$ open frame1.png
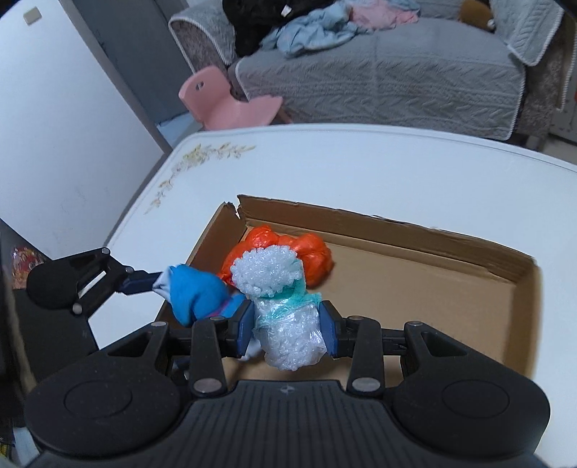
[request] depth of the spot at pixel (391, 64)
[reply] Approximately 50.4 centimetres.
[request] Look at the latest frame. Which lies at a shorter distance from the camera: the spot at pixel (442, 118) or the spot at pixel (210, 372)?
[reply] The spot at pixel (210, 372).
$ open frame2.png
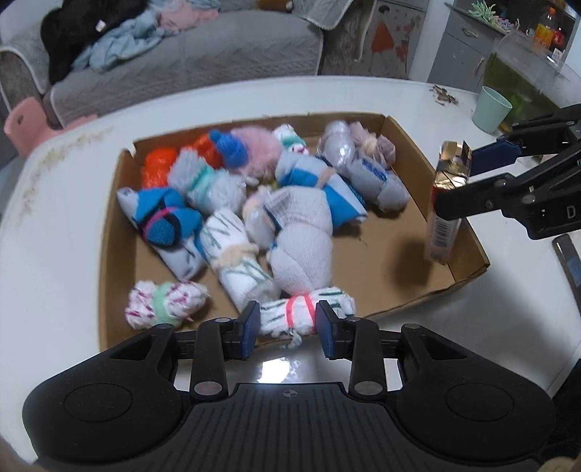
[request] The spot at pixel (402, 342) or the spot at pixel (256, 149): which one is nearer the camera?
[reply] The spot at pixel (402, 342).
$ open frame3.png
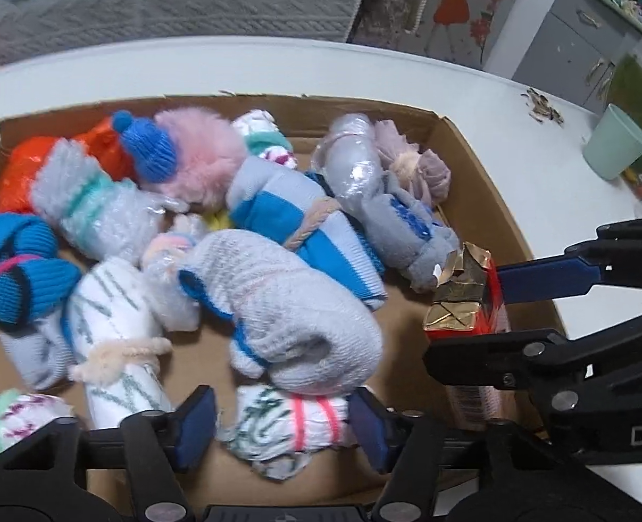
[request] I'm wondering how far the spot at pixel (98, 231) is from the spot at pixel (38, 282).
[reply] Approximately 3.9 centimetres.
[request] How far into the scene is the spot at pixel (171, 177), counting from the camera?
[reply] Approximately 18.4 centimetres.
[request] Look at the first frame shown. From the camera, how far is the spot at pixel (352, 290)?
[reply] Approximately 19.9 centimetres.
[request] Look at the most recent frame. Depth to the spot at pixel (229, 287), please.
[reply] Approximately 15.0 centimetres.
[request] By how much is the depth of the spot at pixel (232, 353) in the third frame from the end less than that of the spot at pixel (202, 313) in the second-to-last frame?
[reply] 10.6 centimetres.
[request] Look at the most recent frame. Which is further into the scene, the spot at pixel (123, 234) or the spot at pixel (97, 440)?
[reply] The spot at pixel (123, 234).
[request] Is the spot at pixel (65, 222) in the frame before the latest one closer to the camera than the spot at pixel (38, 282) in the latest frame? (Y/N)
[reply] N.
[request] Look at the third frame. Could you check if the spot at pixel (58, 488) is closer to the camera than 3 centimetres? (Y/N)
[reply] N.
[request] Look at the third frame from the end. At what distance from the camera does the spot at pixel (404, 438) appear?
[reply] Approximately 4.0 centimetres.
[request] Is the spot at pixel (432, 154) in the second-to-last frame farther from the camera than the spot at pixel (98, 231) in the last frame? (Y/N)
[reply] Y.
